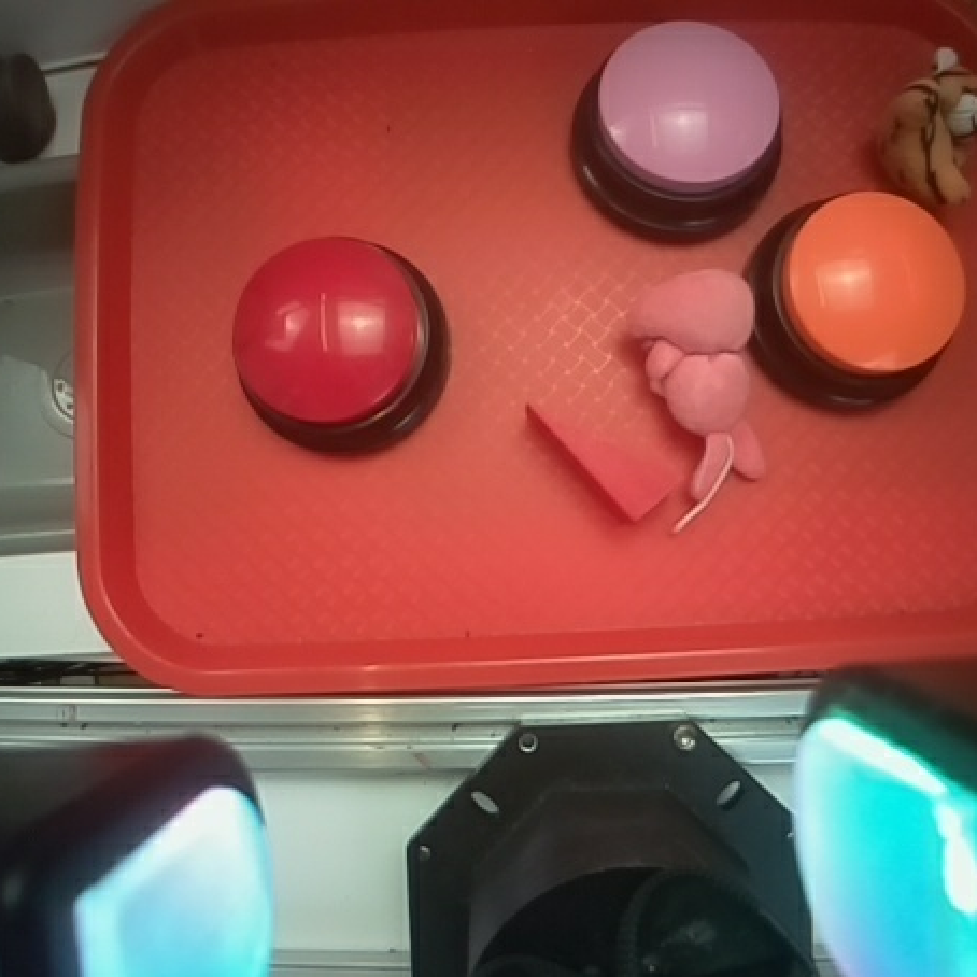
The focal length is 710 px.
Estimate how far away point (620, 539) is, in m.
0.297
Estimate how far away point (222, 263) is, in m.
0.300
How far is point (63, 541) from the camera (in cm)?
29.4
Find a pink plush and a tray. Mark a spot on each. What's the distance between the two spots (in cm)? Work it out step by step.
Pink plush: pixel (700, 371), depth ≈ 27.1 cm
Tray: pixel (147, 582), depth ≈ 29.2 cm
Offset in the image plane ≈ 24.1 cm
Depth offset = 29.2 - 27.1 = 2.1 cm
Straight-line distance = √(offset in the image plane² + depth offset²) = √(24.1² + 2.1²) = 24.2 cm
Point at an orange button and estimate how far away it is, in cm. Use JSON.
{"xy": [872, 285], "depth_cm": 26.2}
